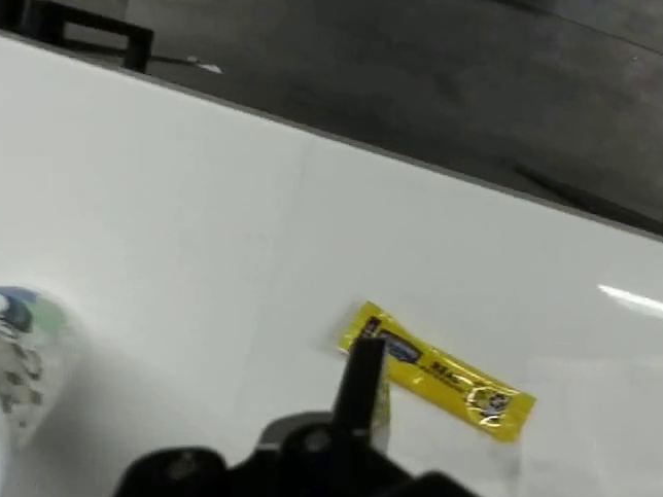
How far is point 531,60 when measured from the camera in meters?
1.199

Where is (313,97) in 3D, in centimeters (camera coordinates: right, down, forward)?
(-2.5, -24.2, 123.4)

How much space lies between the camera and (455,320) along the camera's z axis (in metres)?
0.399

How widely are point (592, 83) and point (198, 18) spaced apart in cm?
63.3

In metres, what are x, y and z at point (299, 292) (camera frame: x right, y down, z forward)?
(-0.016, 0.023, 0.400)

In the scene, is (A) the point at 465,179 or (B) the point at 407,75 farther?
(B) the point at 407,75

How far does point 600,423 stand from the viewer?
1.332 feet

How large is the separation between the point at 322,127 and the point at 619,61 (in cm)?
49.7

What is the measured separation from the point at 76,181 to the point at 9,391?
0.398ft

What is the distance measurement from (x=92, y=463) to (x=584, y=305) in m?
0.276

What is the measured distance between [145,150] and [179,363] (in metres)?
0.111

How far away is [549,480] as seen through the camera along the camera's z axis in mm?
413

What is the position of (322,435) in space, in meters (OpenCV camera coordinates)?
(-0.001, 0.029, 0.117)

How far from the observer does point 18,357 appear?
0.330 meters

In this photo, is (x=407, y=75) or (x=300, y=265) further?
(x=407, y=75)

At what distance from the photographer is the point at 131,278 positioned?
0.403 metres

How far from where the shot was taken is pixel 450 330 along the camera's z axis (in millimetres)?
400

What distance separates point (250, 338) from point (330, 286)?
0.165 ft

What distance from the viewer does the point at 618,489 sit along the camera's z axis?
0.411 m

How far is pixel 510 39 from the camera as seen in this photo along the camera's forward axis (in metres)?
1.195

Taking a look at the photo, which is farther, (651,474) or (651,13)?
(651,13)
